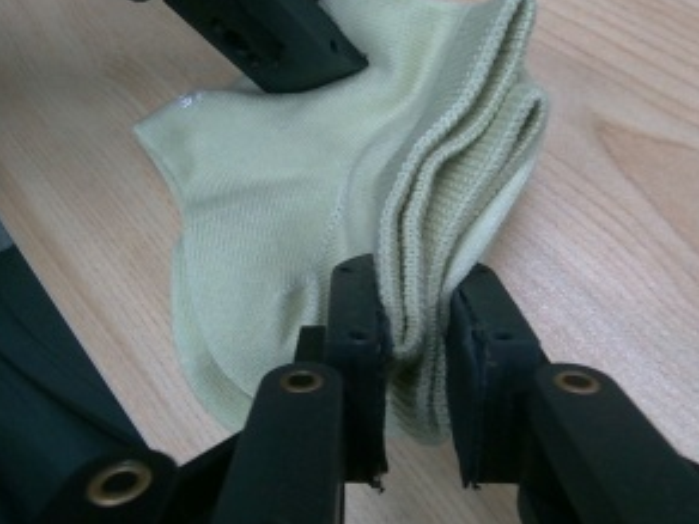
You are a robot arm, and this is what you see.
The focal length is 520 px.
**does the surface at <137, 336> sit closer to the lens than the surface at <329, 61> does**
no

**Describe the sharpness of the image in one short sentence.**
The image is slightly soft and grainy.

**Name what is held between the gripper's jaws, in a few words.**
folded pale green socks

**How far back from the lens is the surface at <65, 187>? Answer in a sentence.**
From the viewpoint of this photo, the surface at <65, 187> is 5.9 inches away.

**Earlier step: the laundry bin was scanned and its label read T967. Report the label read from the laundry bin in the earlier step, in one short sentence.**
The laundry bin's label read T967.

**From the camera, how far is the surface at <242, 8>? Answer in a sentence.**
The surface at <242, 8> has a depth from the camera of 4.1 inches.

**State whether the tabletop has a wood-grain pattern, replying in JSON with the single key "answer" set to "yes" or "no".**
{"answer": "yes"}

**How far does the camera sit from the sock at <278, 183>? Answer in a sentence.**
Looking through the camera, the sock at <278, 183> is about 4.3 inches away.

